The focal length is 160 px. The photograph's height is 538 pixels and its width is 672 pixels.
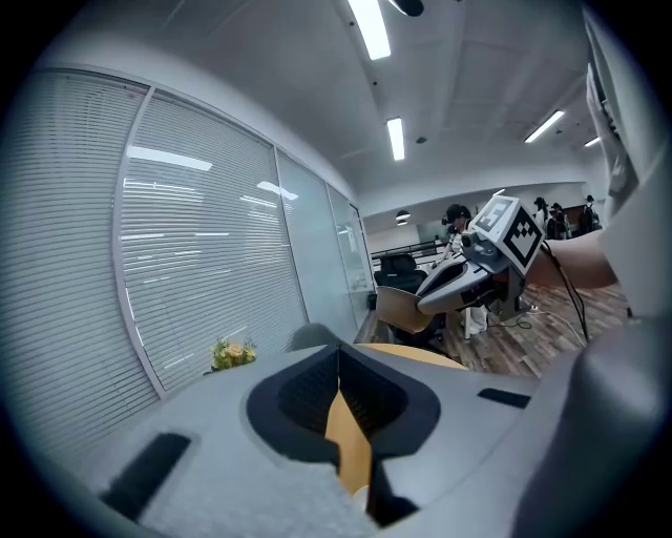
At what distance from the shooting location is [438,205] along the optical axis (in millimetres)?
4029

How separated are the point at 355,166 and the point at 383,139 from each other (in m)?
0.980

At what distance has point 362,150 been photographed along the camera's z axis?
293.2cm

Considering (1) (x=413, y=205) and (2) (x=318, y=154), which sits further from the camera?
(1) (x=413, y=205)

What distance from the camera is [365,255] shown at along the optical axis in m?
3.900

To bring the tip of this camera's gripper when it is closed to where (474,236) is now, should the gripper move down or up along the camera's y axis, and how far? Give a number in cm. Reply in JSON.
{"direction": "up", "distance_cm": 9.7}

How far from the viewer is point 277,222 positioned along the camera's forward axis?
1.203 meters

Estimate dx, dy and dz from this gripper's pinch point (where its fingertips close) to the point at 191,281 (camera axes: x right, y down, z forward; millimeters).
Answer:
(-664, 6, 469)

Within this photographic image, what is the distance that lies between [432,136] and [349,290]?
12.580 feet

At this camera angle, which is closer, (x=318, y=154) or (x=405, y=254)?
(x=405, y=254)

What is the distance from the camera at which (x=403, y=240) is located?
5.233m

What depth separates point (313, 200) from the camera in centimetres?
183.9

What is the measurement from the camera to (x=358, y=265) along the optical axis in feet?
10.299

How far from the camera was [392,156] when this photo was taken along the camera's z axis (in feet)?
10.345

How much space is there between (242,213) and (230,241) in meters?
0.215

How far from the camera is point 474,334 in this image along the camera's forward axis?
1.466 m

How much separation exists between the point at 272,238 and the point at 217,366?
36.74 inches

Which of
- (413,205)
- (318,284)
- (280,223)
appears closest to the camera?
(280,223)

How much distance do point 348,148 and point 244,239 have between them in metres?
3.215

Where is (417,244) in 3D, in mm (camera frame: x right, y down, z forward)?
(2860, -829, 5117)

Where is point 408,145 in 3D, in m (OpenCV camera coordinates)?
(1.715, -2.851, 2.943)

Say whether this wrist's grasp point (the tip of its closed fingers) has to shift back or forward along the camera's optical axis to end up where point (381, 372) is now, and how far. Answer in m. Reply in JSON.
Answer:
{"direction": "back", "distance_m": 0.042}

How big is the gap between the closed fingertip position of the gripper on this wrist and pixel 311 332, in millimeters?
1116

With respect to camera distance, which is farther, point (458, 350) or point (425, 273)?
point (458, 350)

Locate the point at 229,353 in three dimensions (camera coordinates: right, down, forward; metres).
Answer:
(-0.283, 0.230, 0.349)

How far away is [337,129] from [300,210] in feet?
7.047

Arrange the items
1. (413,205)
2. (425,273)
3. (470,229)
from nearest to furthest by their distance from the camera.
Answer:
(470,229), (425,273), (413,205)
